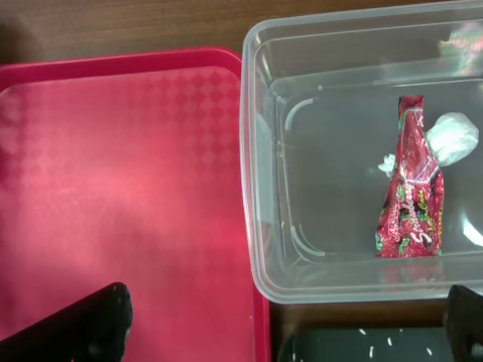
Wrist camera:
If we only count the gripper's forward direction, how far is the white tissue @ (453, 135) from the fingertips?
18.8 cm
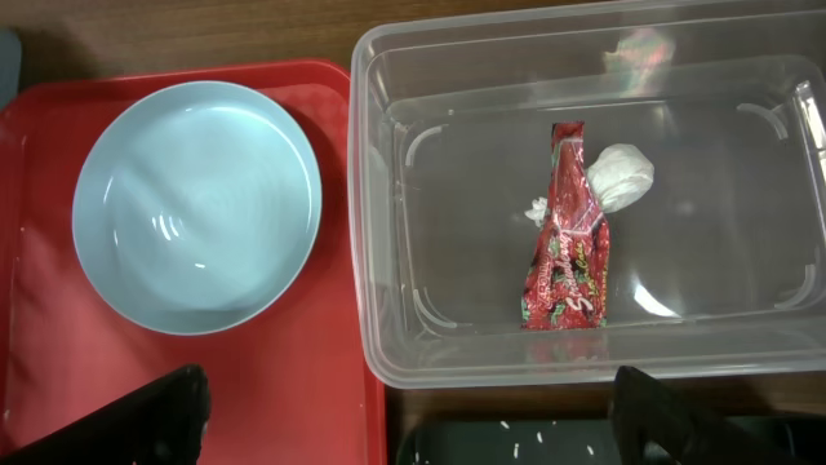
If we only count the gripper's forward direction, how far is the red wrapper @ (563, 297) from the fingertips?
15.8 cm
